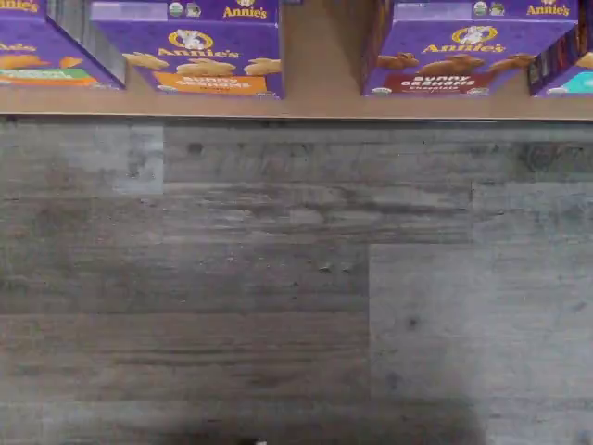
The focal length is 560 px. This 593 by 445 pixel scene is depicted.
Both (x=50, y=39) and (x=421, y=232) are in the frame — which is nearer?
(x=50, y=39)

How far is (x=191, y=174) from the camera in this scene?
26.52 inches

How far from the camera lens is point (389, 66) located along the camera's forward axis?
1.665ft

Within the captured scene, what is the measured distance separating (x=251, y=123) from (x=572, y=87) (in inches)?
13.90

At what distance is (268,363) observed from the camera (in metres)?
0.666

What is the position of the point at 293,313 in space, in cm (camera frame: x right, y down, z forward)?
(-1.3, 9.7, 66.9)

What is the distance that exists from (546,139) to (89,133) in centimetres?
55.1

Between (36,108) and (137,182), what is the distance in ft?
0.433

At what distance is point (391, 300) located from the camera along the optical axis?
0.671 metres

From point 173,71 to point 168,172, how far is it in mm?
179

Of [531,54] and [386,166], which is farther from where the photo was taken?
[386,166]

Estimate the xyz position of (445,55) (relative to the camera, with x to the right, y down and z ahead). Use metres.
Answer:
(0.120, -0.151, 0.480)

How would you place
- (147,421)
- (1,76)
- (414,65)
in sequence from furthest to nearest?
(147,421) > (1,76) > (414,65)

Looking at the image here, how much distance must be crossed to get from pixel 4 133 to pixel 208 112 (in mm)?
263

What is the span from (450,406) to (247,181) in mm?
361

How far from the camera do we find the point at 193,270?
669 millimetres

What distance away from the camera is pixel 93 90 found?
60.1 centimetres

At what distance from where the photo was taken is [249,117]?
614 millimetres

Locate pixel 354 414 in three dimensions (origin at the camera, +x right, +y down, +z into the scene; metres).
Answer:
(0.059, 0.216, 0.665)

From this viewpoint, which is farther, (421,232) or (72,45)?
(421,232)

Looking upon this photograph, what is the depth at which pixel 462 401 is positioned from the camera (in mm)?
667

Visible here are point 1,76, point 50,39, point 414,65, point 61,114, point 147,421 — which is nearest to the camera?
point 50,39

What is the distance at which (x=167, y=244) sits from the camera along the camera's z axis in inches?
26.37
